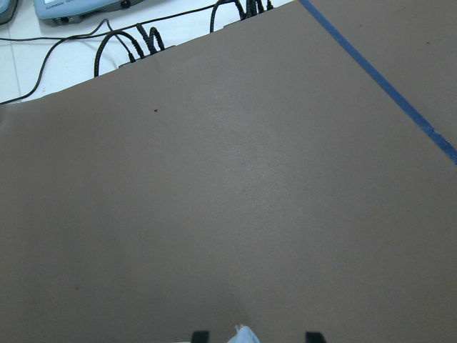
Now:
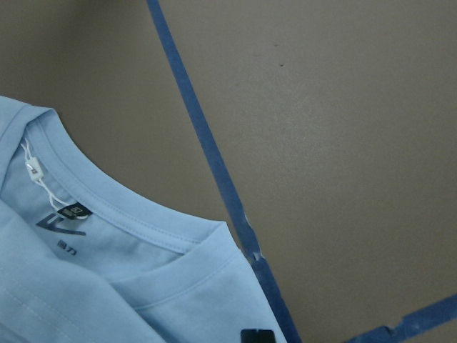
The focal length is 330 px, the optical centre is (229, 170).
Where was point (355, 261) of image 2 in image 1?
out of view
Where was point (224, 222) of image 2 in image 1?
out of view
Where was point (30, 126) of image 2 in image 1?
out of view
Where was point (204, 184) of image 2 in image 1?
out of view
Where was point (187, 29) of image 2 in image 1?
out of view
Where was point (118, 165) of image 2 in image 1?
out of view
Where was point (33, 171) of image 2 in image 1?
out of view
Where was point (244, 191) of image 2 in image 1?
out of view
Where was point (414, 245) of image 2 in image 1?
out of view
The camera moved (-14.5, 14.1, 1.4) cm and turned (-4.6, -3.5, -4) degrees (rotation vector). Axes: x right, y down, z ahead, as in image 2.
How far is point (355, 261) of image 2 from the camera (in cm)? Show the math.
In image 1: out of view, so can't triangulate
Depth by eye ≈ 18.6 cm
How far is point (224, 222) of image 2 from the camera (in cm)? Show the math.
In image 1: out of view, so can't triangulate
Depth by eye ≈ 19.9 cm
